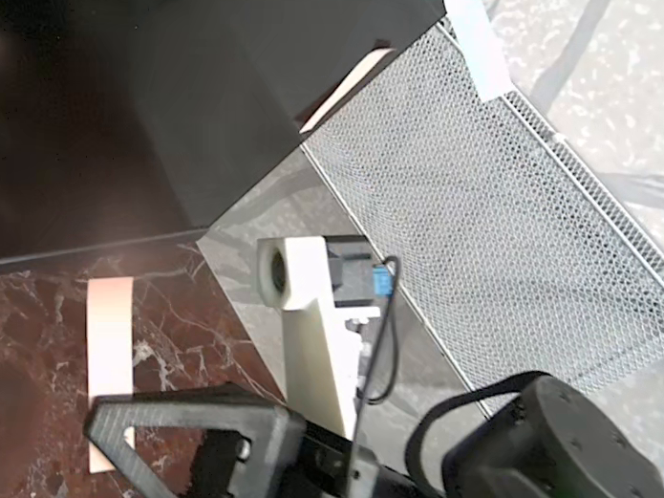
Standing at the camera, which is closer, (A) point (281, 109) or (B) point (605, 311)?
(A) point (281, 109)

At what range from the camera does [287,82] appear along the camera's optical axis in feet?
1.191

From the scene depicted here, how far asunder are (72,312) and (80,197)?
30.6cm

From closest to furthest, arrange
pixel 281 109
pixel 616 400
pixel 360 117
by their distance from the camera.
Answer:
pixel 281 109
pixel 616 400
pixel 360 117

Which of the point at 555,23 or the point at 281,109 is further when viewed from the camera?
the point at 555,23

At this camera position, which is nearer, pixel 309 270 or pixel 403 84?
pixel 309 270

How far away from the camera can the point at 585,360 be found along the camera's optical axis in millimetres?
692

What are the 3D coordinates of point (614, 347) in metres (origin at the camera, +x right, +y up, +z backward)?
(0.235, -0.073, -0.677)

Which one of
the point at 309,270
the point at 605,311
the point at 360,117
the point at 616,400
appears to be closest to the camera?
the point at 309,270

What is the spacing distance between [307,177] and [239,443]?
1.861ft

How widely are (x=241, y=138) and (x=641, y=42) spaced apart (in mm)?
451

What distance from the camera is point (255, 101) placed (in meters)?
0.362

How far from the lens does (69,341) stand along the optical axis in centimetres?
57.6

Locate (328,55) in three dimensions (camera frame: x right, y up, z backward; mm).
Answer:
(-3, 102, -366)

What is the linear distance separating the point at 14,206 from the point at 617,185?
0.583 meters

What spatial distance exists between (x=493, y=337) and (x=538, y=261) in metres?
0.085

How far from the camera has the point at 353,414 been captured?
309 mm

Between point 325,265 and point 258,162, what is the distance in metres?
0.163

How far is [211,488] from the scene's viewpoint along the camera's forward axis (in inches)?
11.22

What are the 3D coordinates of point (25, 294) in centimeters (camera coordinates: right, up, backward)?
(-28.2, -4.4, -55.9)

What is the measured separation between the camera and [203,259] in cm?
81.2

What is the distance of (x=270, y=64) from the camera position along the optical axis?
33.1cm

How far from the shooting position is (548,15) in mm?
700
